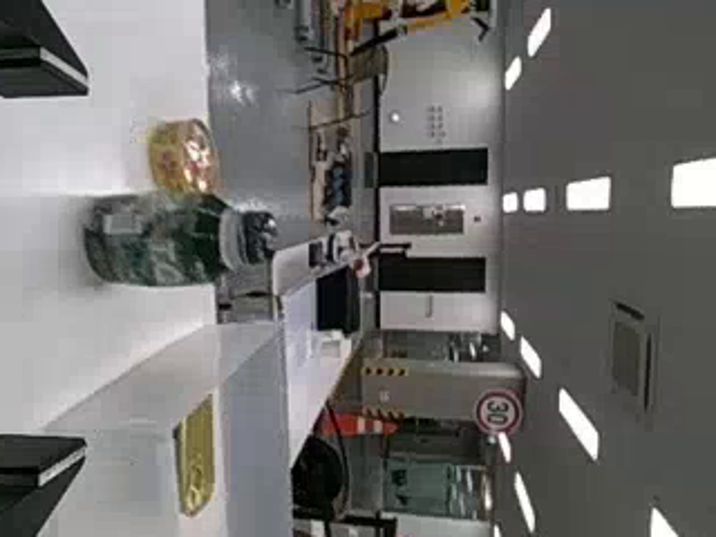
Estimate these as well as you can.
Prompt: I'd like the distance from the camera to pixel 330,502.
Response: Its depth is about 1.773 m.

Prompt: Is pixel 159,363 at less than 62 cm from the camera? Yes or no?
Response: Yes

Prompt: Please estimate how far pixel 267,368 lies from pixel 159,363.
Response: approx 0.150 m

